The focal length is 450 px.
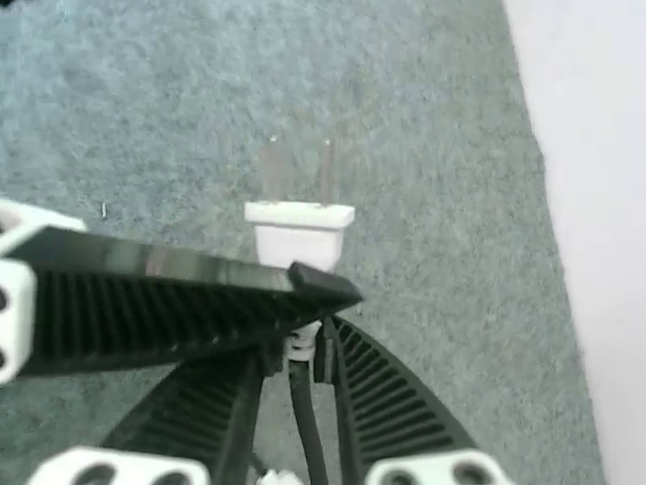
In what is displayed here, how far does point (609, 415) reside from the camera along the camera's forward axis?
1.352ft

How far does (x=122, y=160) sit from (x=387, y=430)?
25.8 cm

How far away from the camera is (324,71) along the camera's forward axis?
35.6 centimetres

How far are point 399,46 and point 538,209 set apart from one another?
0.198 meters

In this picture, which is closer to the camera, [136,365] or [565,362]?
[136,365]

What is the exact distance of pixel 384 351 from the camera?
0.355ft

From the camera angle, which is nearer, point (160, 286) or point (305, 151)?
point (160, 286)

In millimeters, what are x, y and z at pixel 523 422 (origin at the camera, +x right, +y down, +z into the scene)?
(159, 151, 384)

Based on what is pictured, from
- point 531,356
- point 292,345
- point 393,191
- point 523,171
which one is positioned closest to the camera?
point 292,345

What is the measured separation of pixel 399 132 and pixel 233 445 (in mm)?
328

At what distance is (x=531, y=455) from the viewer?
382 mm

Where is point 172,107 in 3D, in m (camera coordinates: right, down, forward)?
(-0.106, -0.089, 0.301)

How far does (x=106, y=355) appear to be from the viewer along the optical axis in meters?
0.083

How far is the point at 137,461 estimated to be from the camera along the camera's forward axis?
0.072 metres

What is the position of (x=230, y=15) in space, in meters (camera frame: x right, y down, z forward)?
(-0.074, -0.164, 0.329)

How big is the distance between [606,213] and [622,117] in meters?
0.080

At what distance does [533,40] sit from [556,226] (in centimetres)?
18.0

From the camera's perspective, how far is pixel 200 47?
315 millimetres

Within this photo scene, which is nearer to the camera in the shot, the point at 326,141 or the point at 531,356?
the point at 326,141

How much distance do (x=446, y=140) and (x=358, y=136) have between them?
8.7 centimetres

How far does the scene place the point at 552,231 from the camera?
435 millimetres

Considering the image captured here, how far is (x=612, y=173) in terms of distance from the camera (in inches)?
15.20

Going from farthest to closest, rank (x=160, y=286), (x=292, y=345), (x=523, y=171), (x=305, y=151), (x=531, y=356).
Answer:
(x=523, y=171), (x=531, y=356), (x=305, y=151), (x=292, y=345), (x=160, y=286)
